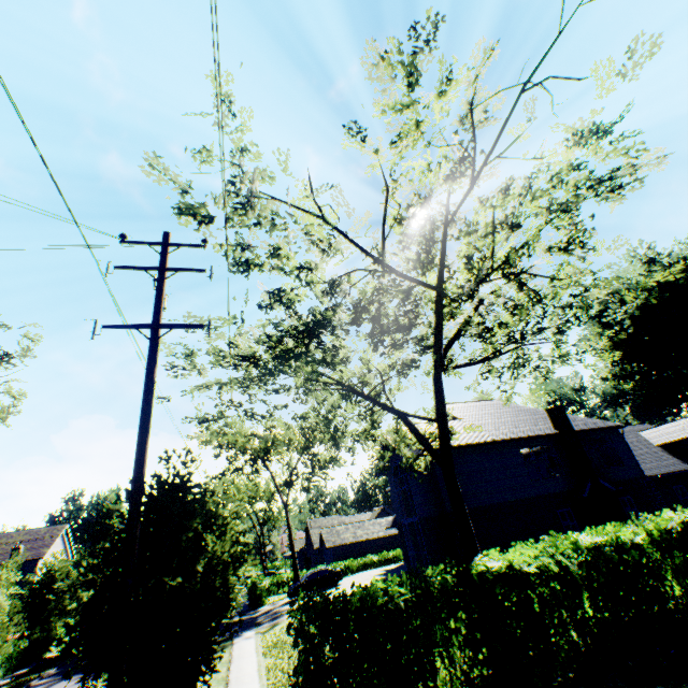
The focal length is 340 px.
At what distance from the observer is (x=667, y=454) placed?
26.2 m

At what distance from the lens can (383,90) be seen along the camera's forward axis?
816cm

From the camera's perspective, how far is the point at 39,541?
48469 mm

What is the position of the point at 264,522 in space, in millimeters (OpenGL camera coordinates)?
(-11506, -26064, -50094)

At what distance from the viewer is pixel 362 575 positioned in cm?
3119

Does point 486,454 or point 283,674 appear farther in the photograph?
point 486,454

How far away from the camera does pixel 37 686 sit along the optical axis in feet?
61.8

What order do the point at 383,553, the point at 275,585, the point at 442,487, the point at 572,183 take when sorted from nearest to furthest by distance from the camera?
1. the point at 572,183
2. the point at 442,487
3. the point at 275,585
4. the point at 383,553

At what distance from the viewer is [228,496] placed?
48.6m

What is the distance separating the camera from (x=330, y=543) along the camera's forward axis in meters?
45.1

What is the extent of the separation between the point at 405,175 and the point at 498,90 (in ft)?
8.48

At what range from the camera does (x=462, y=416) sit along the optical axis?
2550 centimetres

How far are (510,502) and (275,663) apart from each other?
14.4m

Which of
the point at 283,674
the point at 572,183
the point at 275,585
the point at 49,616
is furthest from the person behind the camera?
the point at 275,585

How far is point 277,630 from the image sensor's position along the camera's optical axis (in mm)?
20750

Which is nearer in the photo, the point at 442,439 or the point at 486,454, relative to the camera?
the point at 442,439

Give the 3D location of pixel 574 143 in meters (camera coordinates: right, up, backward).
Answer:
(6.50, 5.66, -9.70)

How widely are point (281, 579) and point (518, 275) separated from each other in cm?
4193

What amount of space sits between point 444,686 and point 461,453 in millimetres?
12897

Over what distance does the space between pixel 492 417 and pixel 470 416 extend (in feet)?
5.36

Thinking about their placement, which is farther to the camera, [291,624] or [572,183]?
[572,183]

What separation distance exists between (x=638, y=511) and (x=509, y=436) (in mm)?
9184

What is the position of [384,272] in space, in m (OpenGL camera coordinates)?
(1.10, 1.95, -9.39)
